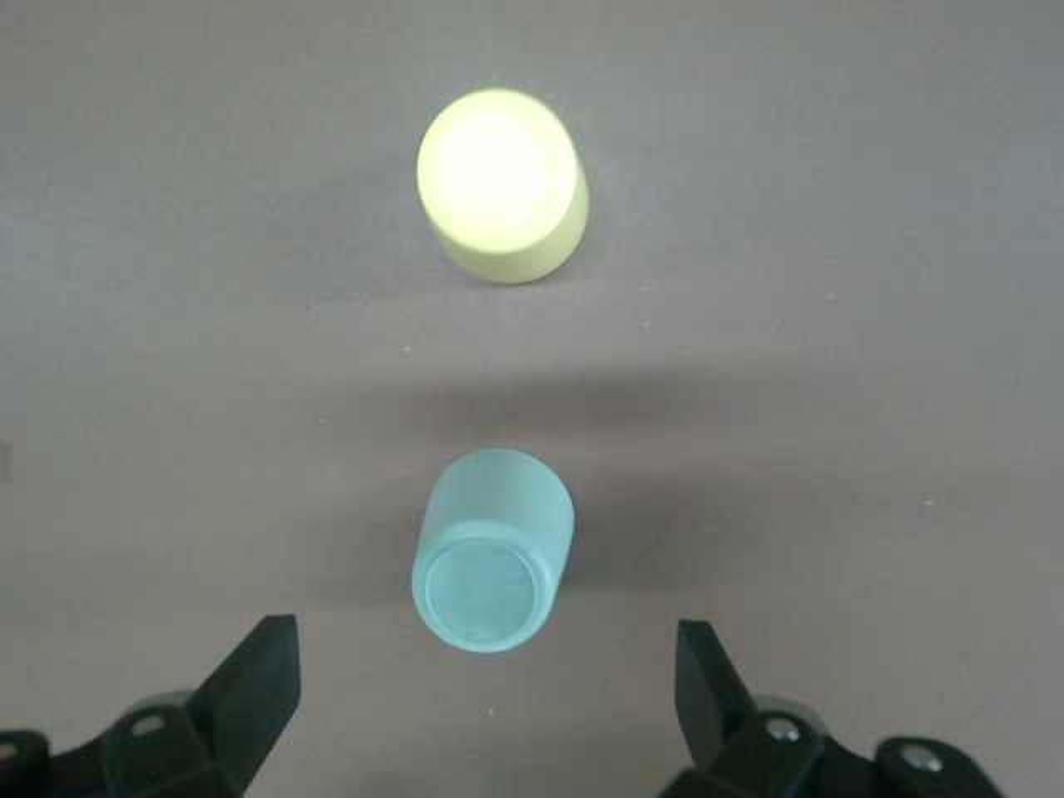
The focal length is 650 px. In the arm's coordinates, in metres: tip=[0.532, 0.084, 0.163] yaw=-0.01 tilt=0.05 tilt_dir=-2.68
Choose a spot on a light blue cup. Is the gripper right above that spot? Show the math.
Light blue cup: pixel (496, 531)
Where the gripper would land: (516, 519)
Offset right in the image ≈ -0.007 m
Offset up in the image ≈ -0.001 m
Image right, in the arm's axes = (cos(yaw), sin(yaw)) = (cos(-0.01), sin(-0.01)) = (1.000, -0.010)
Image up, in the arm's axes = (-sin(yaw), cos(yaw)) = (0.010, 1.000)
Move = offset right × image right + offset up × image up = -0.007 × (1.000, -0.010) + (-0.001) × (0.010, 1.000) = (-0.007, -0.001) m
Target = tip + move = (0.532, 0.084) + (-0.007, -0.001) = (0.525, 0.083) m
Distance to move = √((-0.007)² + (-0.001)²) = 0.007 m
Lined up (within 0.02 m)? 0.007 < 0.02, so yes
